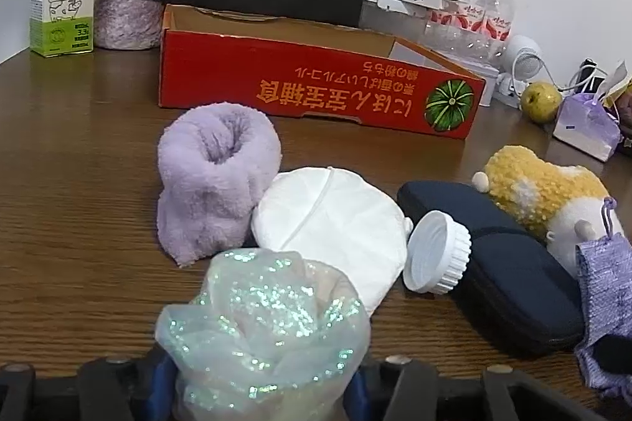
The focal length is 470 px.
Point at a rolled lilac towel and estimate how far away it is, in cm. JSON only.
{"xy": [213, 180], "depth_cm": 19.1}
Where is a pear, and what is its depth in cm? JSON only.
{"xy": [540, 102], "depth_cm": 61.7}
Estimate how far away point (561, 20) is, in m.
0.71
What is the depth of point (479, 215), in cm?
24.4
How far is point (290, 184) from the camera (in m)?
0.23
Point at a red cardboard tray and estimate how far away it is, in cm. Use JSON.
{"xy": [313, 86], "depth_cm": 40.8}
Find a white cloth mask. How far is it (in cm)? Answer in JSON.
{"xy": [325, 217], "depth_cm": 22.4}
